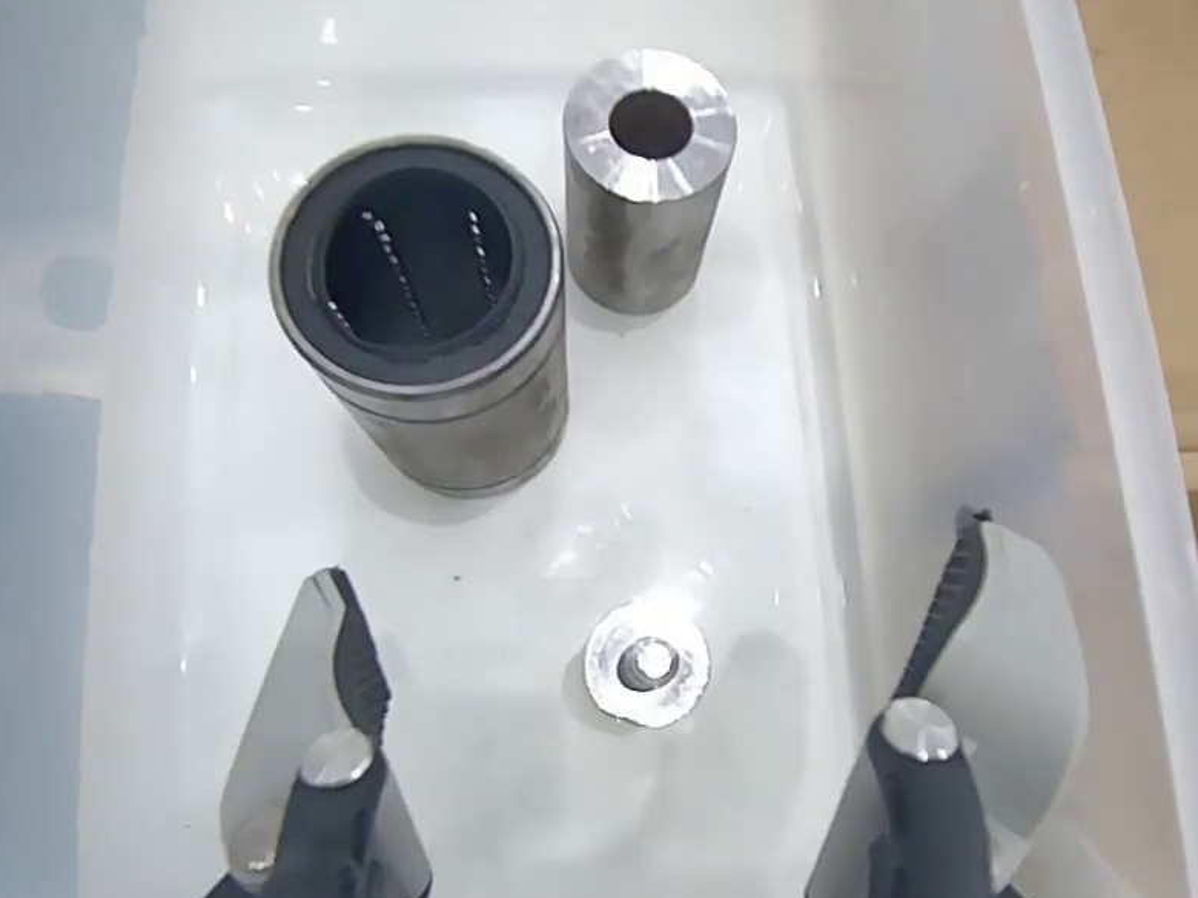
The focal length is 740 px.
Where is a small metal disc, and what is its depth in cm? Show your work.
Position in the image: (644, 656)
Edge pixels: (588, 645), (706, 684)
Span in the image = √((706 - 588)² + (684 - 645)²) = 124 px
Physical span ≈ 3.2 cm
Depth = focal length · physical span / span in the image = 740 · 3.2 / 124 = 19.1 cm
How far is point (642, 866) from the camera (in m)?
0.18
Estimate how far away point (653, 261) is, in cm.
17.7
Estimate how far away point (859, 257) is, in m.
0.19
